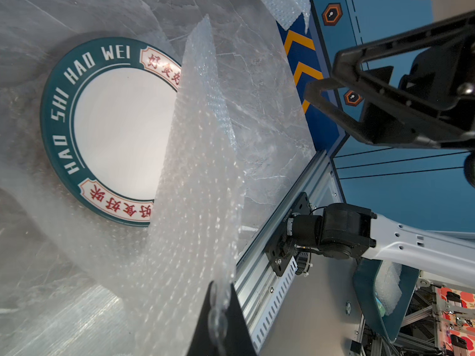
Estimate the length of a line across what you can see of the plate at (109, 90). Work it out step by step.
Real span: about 18.0 cm
Edges: (87, 207), (121, 37)
Span in pixels = sqrt((121 - 87)^2 + (207 - 37)^2) = 173 px
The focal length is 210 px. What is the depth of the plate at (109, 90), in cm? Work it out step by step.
Distance = focal length * real span / span in pixels = 210 * 18.0 / 173 = 21.8 cm
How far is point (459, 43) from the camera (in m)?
0.120
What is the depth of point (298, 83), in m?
0.628
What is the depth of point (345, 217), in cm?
36.9
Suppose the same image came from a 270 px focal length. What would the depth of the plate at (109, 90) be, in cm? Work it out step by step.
Distance = focal length * real span / span in pixels = 270 * 18.0 / 173 = 28.1 cm
